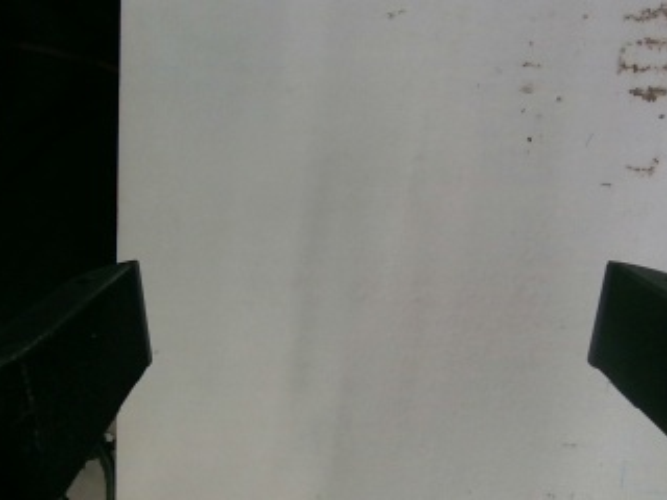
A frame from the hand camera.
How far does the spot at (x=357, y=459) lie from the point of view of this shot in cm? 22 cm
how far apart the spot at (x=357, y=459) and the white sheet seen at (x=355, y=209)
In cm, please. 12 cm
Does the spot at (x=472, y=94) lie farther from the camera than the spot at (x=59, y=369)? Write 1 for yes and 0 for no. 1
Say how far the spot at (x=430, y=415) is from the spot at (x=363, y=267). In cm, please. 8 cm
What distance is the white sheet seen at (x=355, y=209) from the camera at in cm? 21 cm
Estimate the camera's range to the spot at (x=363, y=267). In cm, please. 21 cm
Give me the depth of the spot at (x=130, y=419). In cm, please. 22 cm
